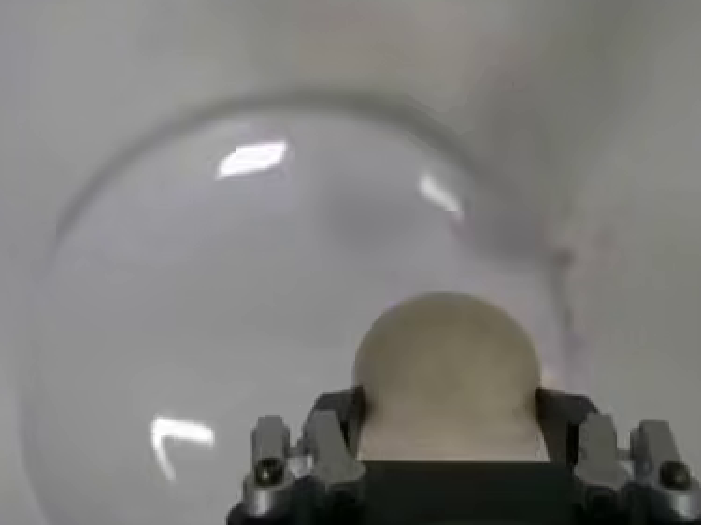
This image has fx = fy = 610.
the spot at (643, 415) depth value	15.2 in
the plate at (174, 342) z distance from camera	14.7 in
